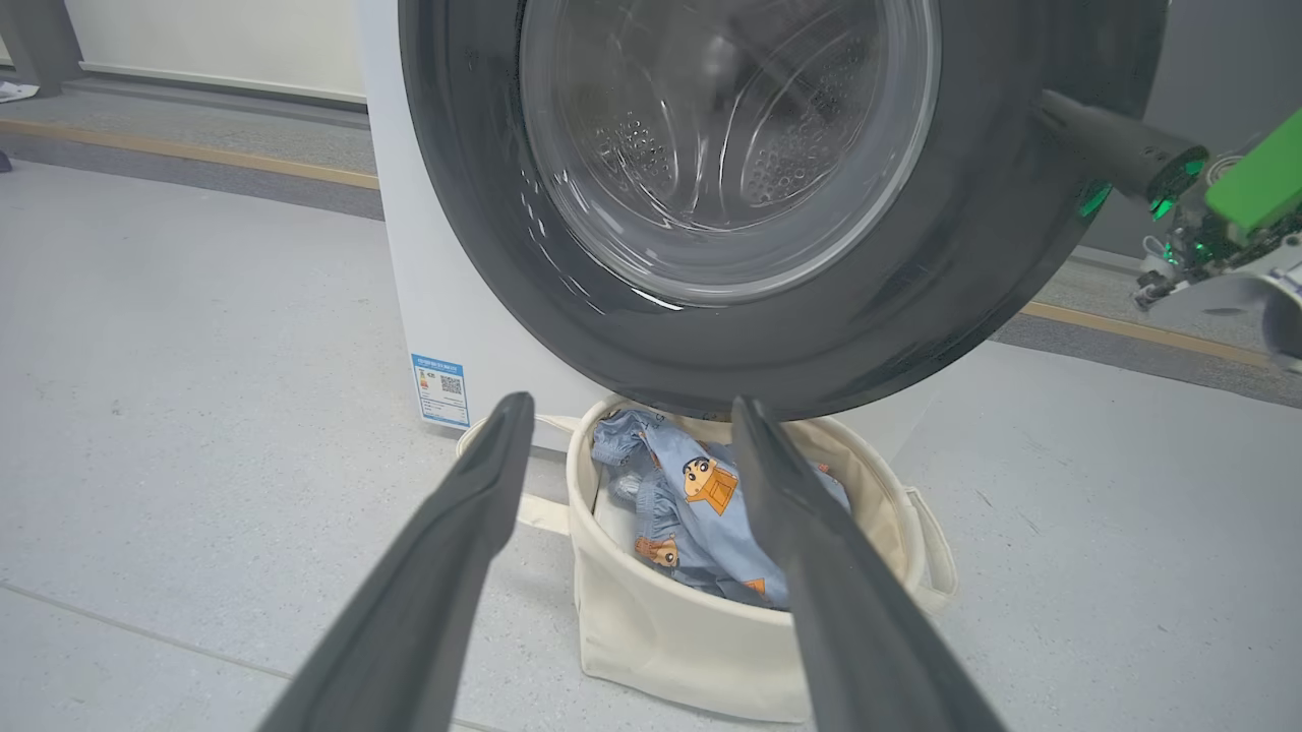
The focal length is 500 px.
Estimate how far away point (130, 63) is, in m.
1.395
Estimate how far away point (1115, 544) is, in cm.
77.7
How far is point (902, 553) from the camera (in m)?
0.422
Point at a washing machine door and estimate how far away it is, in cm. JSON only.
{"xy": [459, 202], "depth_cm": 46.9}
